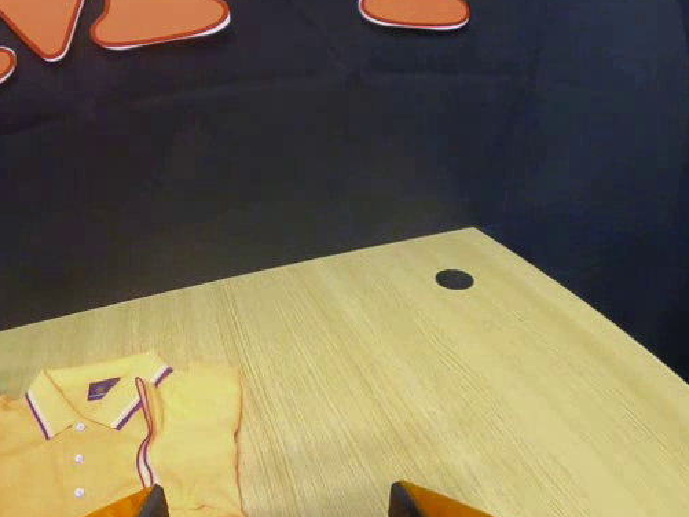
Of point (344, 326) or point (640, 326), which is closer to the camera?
point (344, 326)

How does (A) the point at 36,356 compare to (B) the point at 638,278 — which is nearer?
(A) the point at 36,356

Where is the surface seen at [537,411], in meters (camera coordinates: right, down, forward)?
(0.183, 0.150, 0.361)

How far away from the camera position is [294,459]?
319 mm

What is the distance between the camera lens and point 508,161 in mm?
677

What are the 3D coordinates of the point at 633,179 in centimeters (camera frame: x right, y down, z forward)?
(63.9, -21.4, 81.6)

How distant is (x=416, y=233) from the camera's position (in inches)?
27.64

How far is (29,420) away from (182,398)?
170mm

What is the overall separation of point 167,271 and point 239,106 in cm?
26.8

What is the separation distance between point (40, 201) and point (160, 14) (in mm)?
285

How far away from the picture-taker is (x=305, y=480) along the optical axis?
0.300m

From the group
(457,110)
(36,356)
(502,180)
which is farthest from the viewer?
(502,180)

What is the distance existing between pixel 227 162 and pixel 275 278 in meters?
0.195

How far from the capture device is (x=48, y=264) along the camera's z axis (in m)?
0.489

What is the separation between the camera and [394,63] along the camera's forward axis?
51.6 centimetres

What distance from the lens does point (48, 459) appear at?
293 millimetres

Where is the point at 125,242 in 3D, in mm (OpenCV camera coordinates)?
(-276, -29, 520)

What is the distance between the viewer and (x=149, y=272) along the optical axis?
0.561 metres

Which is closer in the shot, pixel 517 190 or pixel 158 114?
pixel 158 114

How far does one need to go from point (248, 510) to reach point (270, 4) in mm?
551

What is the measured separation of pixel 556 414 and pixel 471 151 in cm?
44.0

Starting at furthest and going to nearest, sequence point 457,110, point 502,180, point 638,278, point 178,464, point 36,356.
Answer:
point 638,278, point 502,180, point 457,110, point 36,356, point 178,464

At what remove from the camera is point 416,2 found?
474mm
